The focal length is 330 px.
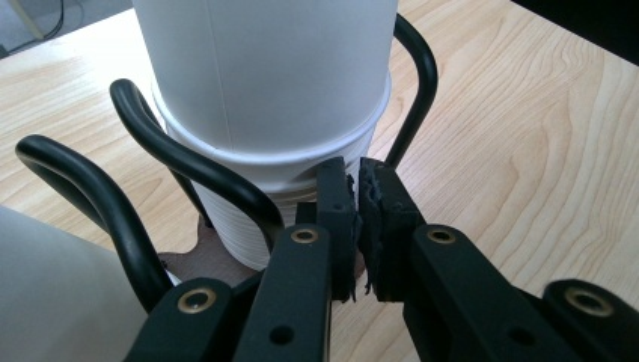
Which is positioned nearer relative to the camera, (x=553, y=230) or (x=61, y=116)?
(x=553, y=230)

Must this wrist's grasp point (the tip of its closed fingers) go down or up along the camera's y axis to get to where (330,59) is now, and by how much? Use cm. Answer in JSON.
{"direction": "up", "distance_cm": 2.7}

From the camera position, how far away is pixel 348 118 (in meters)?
0.082

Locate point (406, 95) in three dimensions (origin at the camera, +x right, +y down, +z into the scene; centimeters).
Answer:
(7.3, -7.2, 27.6)

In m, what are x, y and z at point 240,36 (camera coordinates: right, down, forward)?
(-0.015, -0.027, 0.061)

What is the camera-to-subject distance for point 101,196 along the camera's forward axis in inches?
2.51

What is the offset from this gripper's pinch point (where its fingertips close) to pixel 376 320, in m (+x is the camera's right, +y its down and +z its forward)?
(0.022, 0.076, 0.071)

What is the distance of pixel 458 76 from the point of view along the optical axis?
0.294 meters

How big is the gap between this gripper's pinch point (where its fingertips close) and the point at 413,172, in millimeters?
137

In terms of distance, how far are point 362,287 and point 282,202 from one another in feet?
0.380

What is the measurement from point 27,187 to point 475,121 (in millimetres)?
325

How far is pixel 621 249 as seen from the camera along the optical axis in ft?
0.703

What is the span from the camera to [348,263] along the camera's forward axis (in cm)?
7.5

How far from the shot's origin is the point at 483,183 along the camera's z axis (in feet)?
0.770

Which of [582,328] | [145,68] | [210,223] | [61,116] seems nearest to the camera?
[582,328]

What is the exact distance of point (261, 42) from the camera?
0.062m

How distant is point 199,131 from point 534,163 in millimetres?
255

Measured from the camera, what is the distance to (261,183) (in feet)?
0.291

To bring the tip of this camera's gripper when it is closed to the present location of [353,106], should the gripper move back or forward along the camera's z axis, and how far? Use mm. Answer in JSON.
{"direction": "back", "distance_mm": 31}

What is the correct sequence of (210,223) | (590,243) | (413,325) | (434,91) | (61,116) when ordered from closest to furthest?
(413,325) → (434,91) → (210,223) → (590,243) → (61,116)

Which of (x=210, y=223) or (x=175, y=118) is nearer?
(x=175, y=118)

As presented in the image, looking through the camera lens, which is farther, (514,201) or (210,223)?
(514,201)

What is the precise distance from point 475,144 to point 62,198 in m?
0.292

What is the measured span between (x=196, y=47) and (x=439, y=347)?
75mm

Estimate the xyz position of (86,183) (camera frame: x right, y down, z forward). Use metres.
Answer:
(-0.047, 0.000, 0.065)

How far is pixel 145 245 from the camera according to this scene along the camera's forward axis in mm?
61
